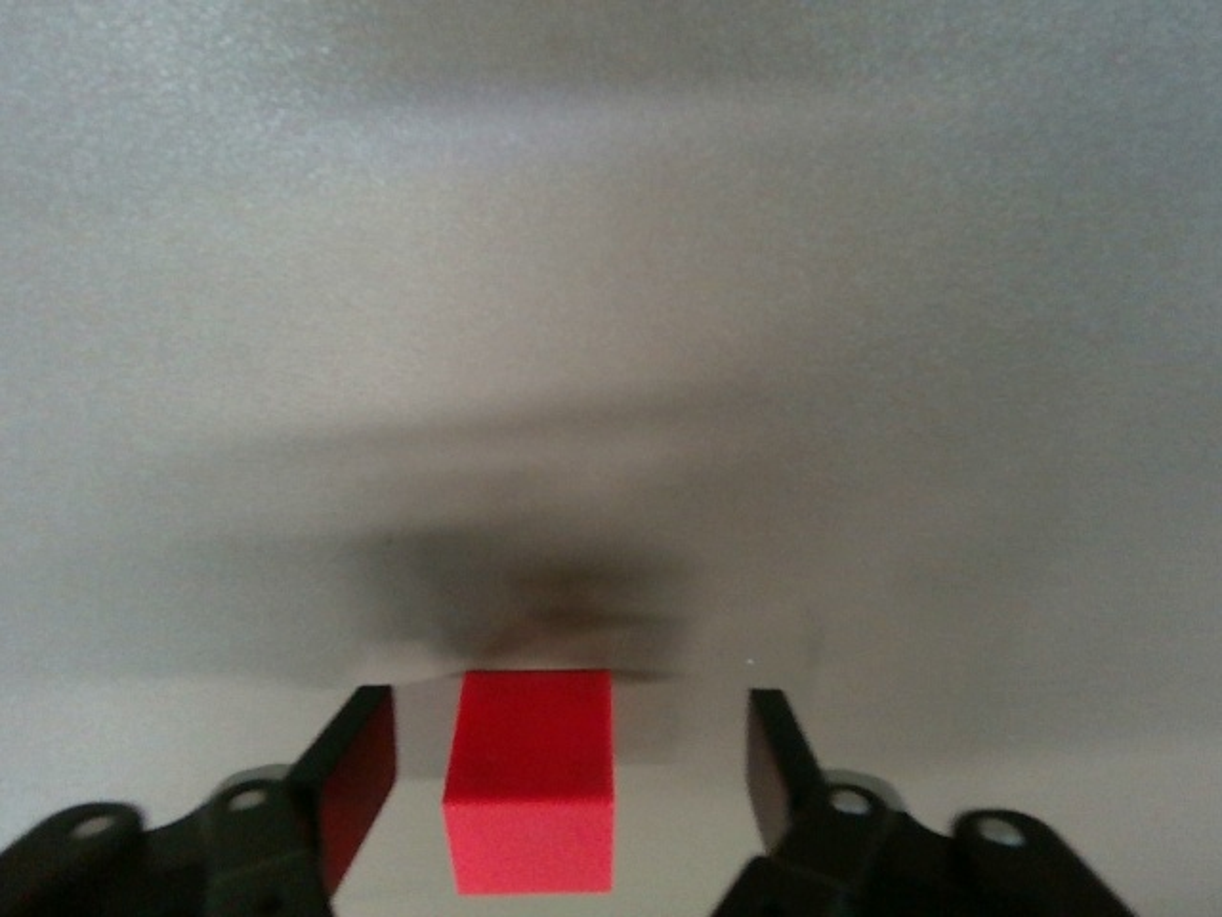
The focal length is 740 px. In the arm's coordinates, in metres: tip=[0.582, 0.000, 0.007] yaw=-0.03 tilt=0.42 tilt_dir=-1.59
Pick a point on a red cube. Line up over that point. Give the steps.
Red cube: at (531, 784)
Where the gripper would land: (570, 746)
Offset right in the image ≈ -0.006 m
Offset up in the image ≈ 0.010 m (measured parallel to the ground, though from here the point appears below the landing spot)
Image right, in the arm's axes = (cos(yaw), sin(yaw)) = (cos(-0.03), sin(-0.03)) = (1.000, -0.030)
Image up, in the arm's axes = (-sin(yaw), cos(yaw)) = (0.030, 1.000)
Move = offset right * image right + offset up * image up = -0.006 * (1.000, -0.030) + 0.010 * (0.030, 1.000) = (-0.006, 0.010) m
Target = tip + move = (0.582, 0.000) + (-0.006, 0.010) = (0.576, 0.010) m
Length of the move = sqrt((-0.006)^2 + 0.010^2) = 0.012 m
Already lined up (within 0.02 m)? 0.012 < 0.02, so yes
